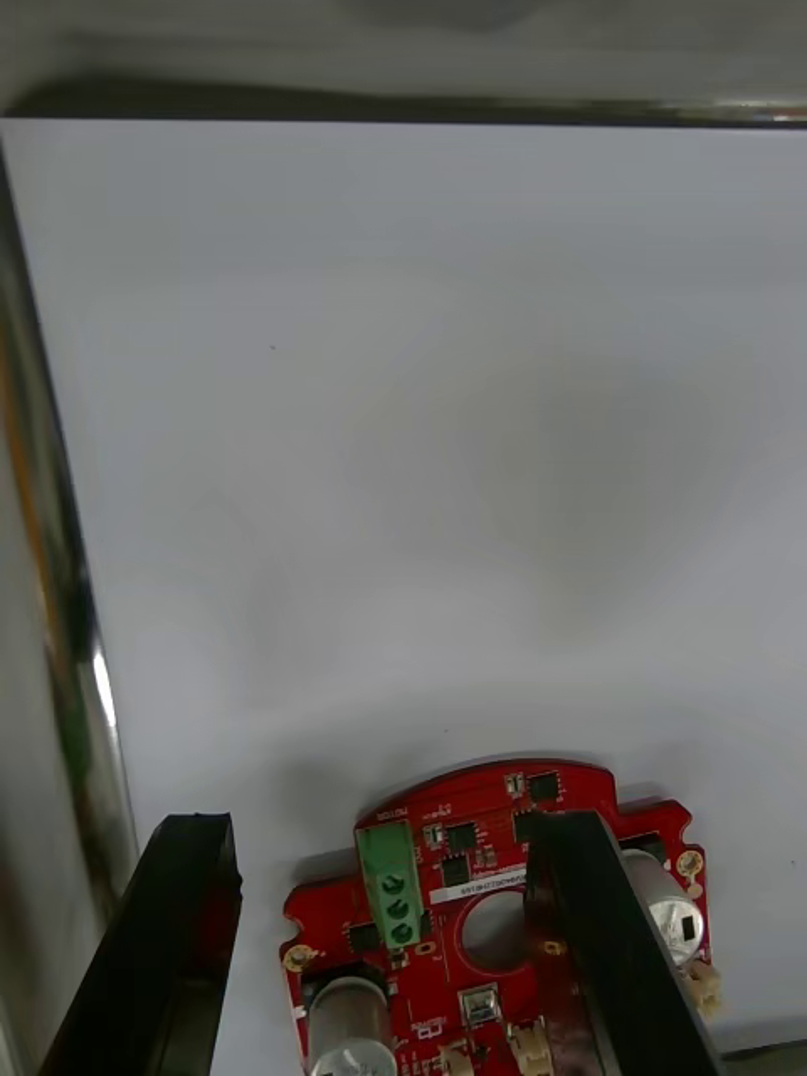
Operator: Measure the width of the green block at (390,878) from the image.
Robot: Around 1.0 cm across.
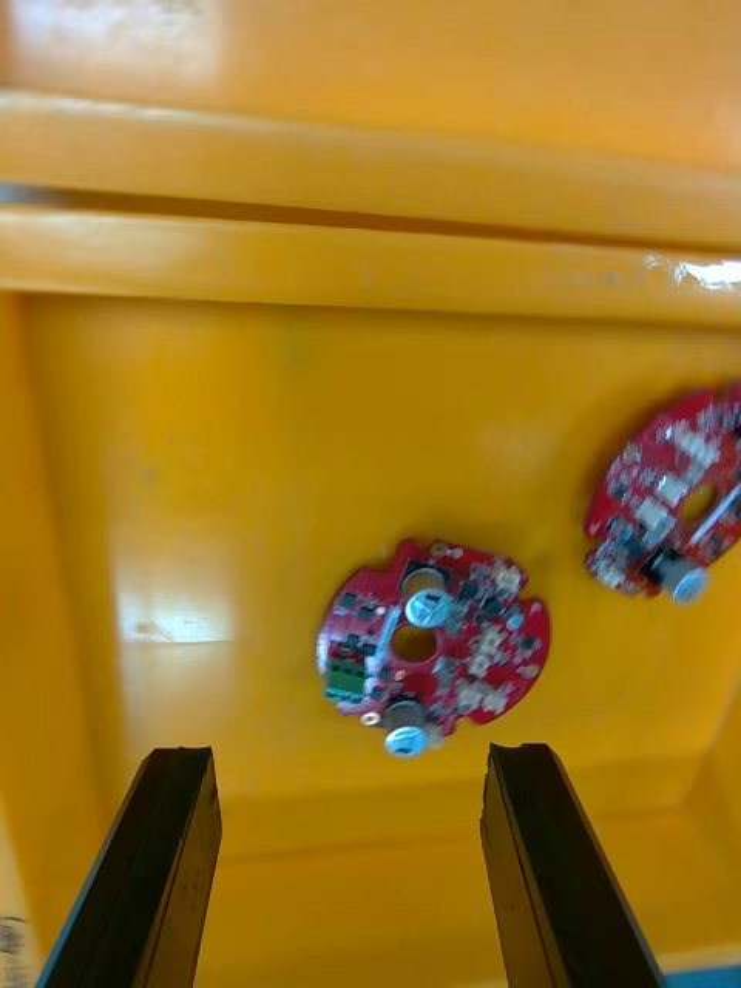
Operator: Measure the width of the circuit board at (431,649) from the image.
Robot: Around 9.1 cm across.
